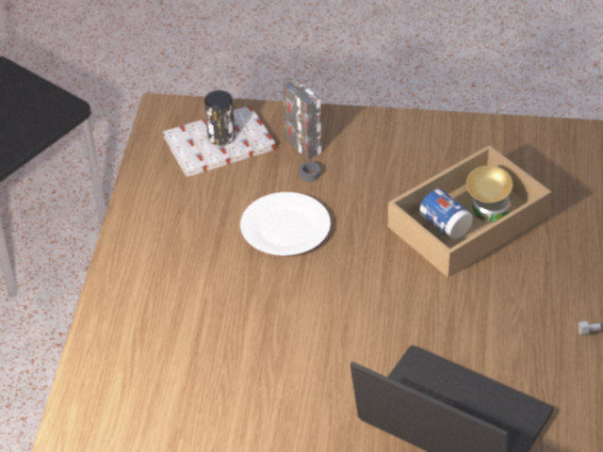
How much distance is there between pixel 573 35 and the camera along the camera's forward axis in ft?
16.550

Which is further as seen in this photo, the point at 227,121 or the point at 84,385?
the point at 227,121

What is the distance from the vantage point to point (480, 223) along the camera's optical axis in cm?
319.0

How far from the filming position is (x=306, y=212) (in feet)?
10.571

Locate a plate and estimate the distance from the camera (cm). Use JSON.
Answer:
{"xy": [285, 223], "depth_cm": 320.3}

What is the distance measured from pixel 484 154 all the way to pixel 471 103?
1557 millimetres

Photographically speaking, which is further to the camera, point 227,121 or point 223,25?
point 223,25

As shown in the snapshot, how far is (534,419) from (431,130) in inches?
35.04

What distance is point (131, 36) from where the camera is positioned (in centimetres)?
510.0

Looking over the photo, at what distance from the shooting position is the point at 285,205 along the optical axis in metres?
3.238

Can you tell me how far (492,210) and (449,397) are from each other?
1.709 ft

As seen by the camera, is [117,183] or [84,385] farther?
[117,183]

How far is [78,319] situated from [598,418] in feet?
3.570

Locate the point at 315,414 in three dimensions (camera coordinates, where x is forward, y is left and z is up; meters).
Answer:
(2.823, -0.027, -0.373)

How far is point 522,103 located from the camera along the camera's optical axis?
188.46 inches

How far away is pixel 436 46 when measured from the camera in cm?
501.7

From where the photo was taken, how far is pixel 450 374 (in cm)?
287.3

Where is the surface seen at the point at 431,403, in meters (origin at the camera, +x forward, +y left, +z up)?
(2.591, -0.235, -0.321)
